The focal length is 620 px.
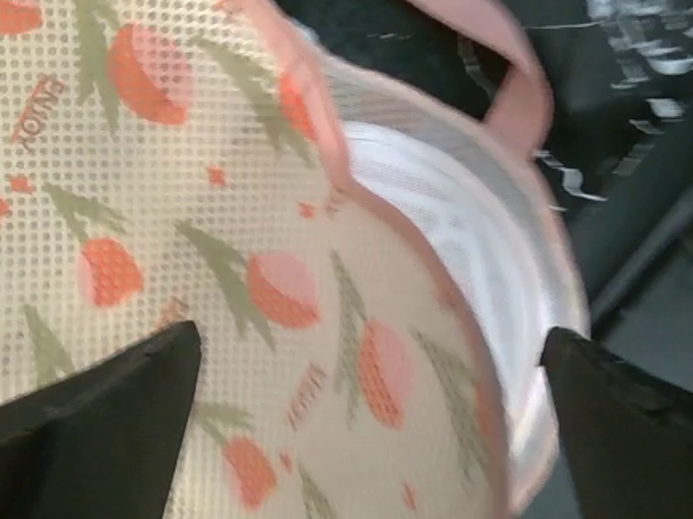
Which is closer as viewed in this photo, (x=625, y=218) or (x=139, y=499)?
(x=139, y=499)

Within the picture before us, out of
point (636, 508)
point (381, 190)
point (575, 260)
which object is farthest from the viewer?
point (575, 260)

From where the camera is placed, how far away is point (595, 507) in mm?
115

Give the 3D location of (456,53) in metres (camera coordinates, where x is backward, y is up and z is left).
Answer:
(-0.229, 0.077, -0.041)

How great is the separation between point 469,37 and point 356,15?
4.3cm

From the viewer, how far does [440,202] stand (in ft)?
0.711

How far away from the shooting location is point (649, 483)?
9.3 centimetres

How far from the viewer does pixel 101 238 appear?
0.642ft

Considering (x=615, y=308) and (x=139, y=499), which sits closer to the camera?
(x=139, y=499)

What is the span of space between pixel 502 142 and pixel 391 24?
0.059 meters

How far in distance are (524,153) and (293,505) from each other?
15.2 cm

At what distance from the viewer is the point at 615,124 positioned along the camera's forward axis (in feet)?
0.803

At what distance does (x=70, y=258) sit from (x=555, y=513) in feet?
0.710

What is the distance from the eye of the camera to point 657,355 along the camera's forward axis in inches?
10.25

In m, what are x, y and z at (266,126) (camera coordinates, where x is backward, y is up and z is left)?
(-0.200, 0.042, 0.025)

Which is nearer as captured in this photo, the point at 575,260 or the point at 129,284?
the point at 129,284

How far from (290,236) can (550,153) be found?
11.1 centimetres

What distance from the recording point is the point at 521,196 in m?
0.218

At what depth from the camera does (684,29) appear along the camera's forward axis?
0.244 metres

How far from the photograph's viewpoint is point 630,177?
25.0cm

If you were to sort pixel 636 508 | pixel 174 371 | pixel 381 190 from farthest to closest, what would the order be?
pixel 381 190 → pixel 174 371 → pixel 636 508

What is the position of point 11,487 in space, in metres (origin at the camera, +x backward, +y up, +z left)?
(-0.079, -0.028, 0.041)

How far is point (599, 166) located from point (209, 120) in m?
0.153
